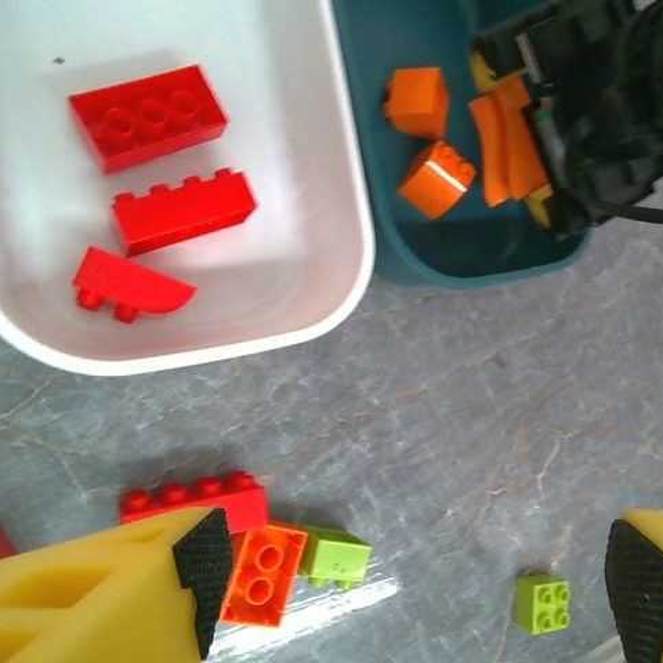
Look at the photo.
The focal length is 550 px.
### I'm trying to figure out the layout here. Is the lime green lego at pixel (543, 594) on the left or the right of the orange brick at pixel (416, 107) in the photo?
right

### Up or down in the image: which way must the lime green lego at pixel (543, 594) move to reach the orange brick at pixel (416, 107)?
up

